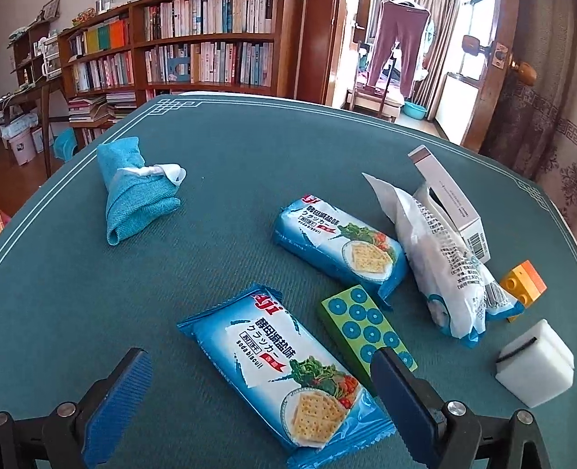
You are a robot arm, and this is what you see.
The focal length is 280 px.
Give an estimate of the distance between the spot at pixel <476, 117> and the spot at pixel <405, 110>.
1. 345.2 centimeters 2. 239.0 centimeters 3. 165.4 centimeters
1.
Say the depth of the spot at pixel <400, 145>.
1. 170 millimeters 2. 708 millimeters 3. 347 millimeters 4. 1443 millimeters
3.
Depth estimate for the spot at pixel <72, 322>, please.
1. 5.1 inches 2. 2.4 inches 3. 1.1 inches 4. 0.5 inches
1.
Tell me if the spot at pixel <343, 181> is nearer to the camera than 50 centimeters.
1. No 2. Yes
2.
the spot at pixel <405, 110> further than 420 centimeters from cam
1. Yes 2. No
2.
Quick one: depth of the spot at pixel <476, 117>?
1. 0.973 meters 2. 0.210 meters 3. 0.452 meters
3.
